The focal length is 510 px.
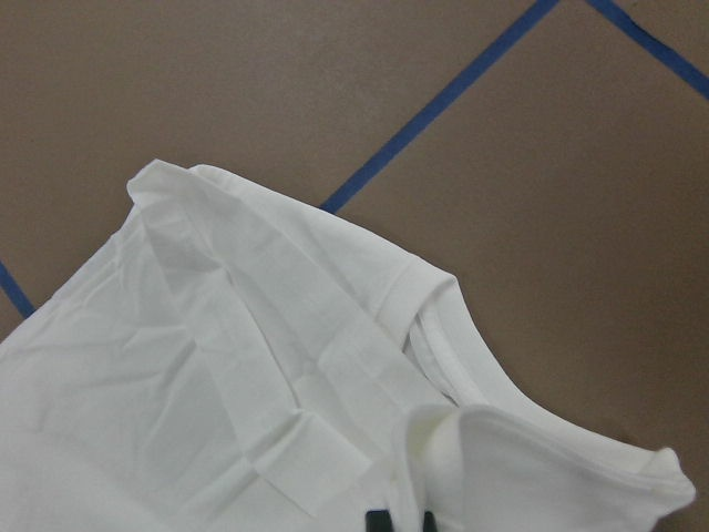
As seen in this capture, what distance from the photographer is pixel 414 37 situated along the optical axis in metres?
0.32

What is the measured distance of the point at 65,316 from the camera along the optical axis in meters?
0.33

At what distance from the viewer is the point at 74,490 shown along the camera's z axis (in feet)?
1.02

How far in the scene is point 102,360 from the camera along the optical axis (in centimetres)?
32.1

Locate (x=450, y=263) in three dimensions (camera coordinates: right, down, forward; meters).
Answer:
(0.054, -0.001, 0.293)

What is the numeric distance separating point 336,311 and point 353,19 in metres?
0.19

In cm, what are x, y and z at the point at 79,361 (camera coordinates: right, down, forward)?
(-17.5, 6.2, 32.3)

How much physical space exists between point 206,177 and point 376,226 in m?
0.11

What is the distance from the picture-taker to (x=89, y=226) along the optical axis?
0.34m

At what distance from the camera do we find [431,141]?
0.31 meters

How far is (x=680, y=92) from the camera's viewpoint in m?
0.29

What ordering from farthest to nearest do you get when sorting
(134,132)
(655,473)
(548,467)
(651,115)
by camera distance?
(134,132) → (651,115) → (655,473) → (548,467)

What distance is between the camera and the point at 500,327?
0.28 metres

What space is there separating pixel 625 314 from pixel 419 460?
0.534ft

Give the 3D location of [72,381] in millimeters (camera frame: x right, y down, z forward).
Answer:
(-178, 74, 322)

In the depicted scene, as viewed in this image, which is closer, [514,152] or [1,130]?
[514,152]

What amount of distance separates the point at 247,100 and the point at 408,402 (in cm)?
21.1

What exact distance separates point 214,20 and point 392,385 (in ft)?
0.86

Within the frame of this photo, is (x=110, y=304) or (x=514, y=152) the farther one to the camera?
(x=110, y=304)

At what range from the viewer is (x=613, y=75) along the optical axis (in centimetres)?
29.5

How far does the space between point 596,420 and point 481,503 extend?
0.09 m

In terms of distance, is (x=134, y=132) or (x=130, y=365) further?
(x=134, y=132)

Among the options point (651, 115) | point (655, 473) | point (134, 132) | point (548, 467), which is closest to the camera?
point (548, 467)
